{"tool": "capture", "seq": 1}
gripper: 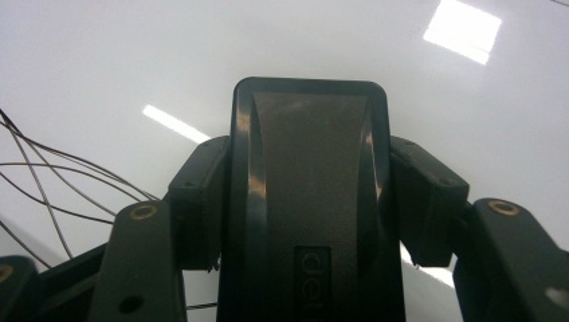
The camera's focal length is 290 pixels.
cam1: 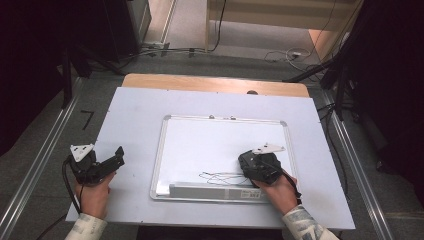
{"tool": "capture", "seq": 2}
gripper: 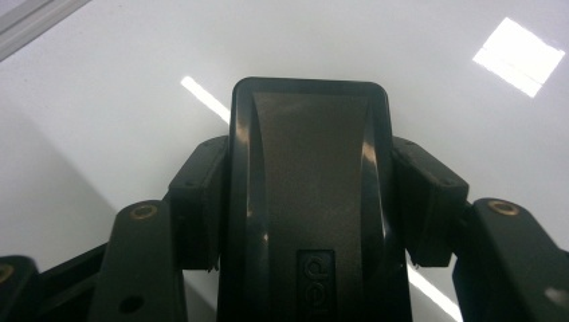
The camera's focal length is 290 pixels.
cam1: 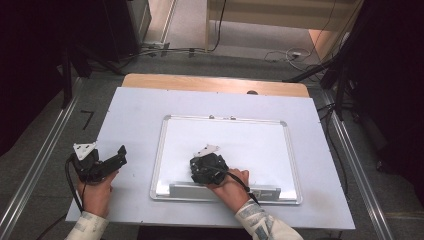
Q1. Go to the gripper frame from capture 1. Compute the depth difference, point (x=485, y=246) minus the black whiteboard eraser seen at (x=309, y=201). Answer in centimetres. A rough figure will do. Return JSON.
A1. {"value_cm": -2}

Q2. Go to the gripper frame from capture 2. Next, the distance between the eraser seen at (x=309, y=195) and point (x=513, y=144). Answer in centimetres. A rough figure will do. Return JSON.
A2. {"value_cm": 11}

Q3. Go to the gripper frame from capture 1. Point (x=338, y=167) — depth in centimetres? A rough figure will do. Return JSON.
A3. {"value_cm": 9}

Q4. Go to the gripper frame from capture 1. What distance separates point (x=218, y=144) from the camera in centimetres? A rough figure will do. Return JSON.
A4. {"value_cm": 10}

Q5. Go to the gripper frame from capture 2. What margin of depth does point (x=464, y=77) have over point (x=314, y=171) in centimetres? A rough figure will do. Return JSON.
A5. {"value_cm": 6}

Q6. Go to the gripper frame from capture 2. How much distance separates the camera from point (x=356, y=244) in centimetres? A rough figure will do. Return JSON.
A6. {"value_cm": 8}

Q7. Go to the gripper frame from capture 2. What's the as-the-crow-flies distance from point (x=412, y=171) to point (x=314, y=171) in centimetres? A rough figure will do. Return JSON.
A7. {"value_cm": 3}

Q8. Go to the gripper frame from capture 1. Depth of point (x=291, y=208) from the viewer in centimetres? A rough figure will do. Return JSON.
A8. {"value_cm": 9}

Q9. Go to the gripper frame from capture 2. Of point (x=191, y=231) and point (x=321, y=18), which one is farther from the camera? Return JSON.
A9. {"value": "point (x=321, y=18)"}

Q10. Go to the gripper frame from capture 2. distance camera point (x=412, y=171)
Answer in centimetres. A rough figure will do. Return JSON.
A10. {"value_cm": 8}

